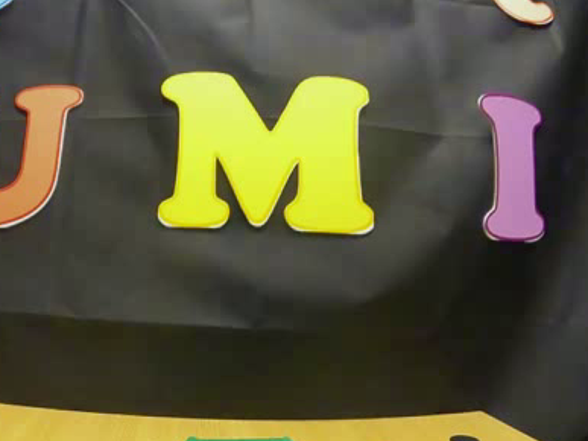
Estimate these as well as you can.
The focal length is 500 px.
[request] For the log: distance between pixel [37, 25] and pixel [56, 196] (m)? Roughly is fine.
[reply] 0.41 metres
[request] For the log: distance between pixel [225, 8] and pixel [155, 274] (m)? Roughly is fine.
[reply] 0.57 metres
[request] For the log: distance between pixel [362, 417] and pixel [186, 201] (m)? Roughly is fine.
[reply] 0.50 metres
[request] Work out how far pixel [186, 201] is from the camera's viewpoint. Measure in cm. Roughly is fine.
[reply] 75 centimetres
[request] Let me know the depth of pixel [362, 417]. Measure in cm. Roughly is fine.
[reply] 77 centimetres
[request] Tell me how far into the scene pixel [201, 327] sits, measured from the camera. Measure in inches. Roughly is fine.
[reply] 28 inches
